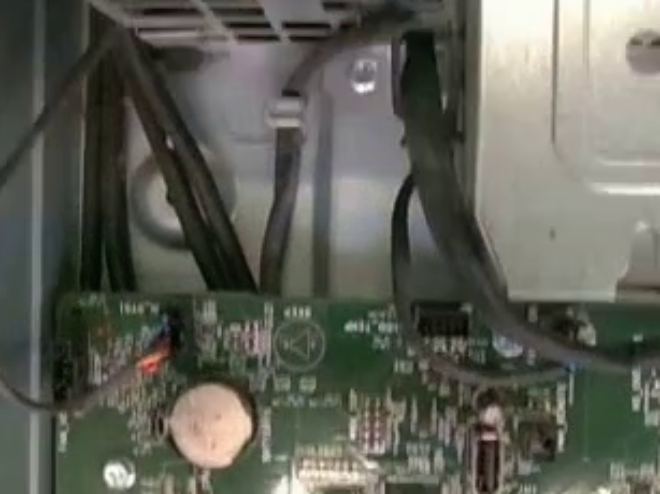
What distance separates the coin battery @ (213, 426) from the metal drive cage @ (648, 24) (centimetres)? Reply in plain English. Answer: Close to 13.4 cm.
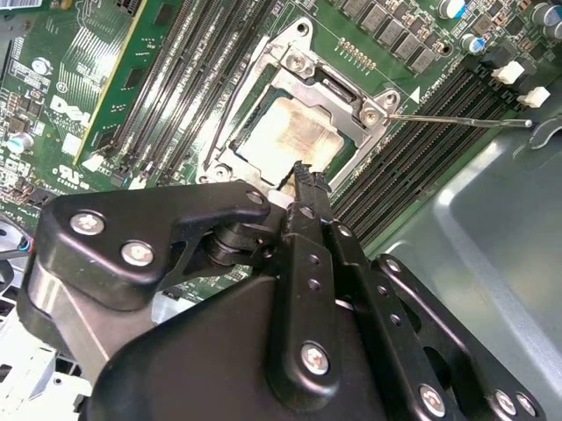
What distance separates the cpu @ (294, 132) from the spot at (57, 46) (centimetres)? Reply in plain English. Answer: Close to 11.7 cm.
